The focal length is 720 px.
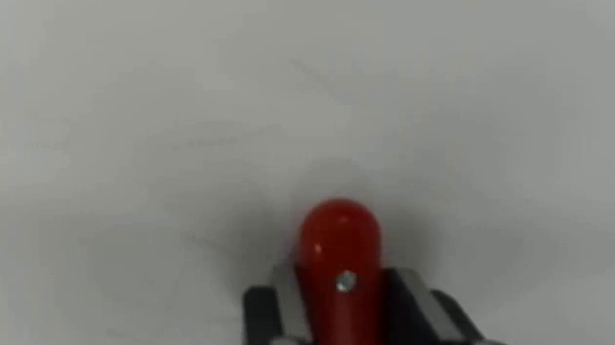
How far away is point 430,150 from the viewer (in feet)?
0.535

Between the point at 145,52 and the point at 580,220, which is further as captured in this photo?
the point at 580,220

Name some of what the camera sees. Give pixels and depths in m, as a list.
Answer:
- red handle [342, 233]: 0.152 m

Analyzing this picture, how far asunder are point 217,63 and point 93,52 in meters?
0.026

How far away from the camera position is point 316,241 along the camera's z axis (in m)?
0.154

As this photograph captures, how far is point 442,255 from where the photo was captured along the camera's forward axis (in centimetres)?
16.9

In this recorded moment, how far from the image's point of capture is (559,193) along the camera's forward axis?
0.562 feet

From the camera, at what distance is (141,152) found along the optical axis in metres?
0.151

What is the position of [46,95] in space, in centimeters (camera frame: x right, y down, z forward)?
(-5.4, -1.6, 14.5)

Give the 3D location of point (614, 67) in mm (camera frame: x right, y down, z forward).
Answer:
(65, -22, 167)

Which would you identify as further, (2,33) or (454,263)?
(454,263)

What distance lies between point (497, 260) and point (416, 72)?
4.9 centimetres

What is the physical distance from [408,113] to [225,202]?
0.044 metres

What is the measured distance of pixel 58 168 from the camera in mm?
148

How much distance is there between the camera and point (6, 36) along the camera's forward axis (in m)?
0.141

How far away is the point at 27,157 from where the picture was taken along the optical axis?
14.6 centimetres

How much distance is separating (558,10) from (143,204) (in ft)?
0.317

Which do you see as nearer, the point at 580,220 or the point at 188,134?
the point at 188,134
